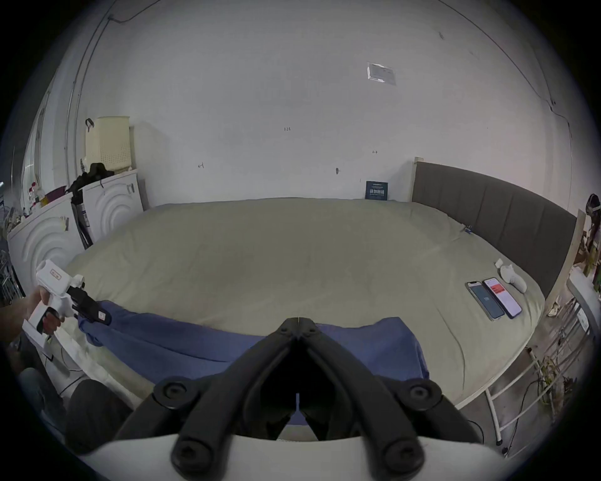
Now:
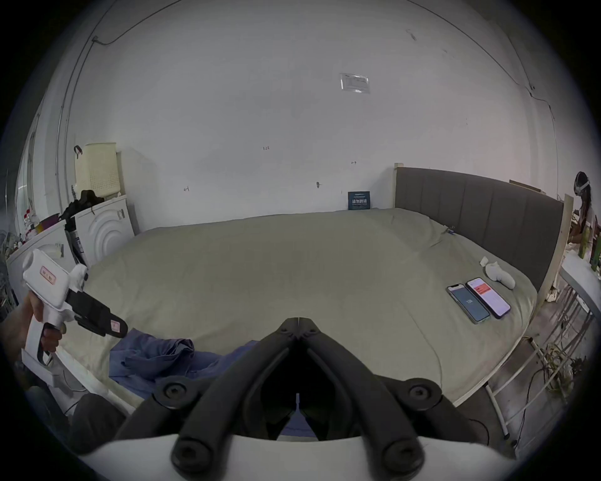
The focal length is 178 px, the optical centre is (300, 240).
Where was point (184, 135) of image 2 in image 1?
[202, 111]
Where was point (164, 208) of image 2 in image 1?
[176, 184]
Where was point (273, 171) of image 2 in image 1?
[292, 153]
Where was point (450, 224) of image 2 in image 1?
[467, 223]
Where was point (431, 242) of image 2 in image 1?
[450, 238]
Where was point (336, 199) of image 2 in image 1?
[354, 187]
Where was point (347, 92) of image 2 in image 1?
[372, 82]
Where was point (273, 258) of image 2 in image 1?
[294, 239]
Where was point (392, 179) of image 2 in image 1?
[411, 173]
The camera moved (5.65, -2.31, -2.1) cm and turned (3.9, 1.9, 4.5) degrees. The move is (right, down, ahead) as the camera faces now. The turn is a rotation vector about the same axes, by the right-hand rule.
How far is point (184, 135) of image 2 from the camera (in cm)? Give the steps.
In image 1: (202, 111)
Lens distortion: too large to triangulate
Estimated depth ~ 97.4 cm
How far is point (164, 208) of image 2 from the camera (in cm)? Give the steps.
In image 1: (176, 184)
Lens distortion: too large to triangulate
Estimated depth ~ 116.0 cm
